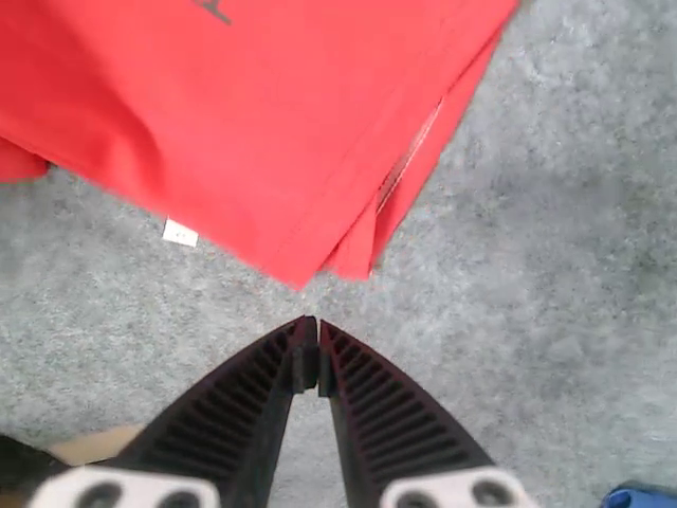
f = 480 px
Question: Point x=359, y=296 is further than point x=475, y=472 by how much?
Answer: 0.151 m

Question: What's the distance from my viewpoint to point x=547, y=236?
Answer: 0.217 m

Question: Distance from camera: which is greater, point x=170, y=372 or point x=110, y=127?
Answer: point x=170, y=372

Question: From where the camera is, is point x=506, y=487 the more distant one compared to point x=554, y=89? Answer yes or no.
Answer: no

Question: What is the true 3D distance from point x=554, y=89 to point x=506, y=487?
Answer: 0.169 m

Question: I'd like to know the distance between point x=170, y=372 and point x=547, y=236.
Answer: 0.194 m

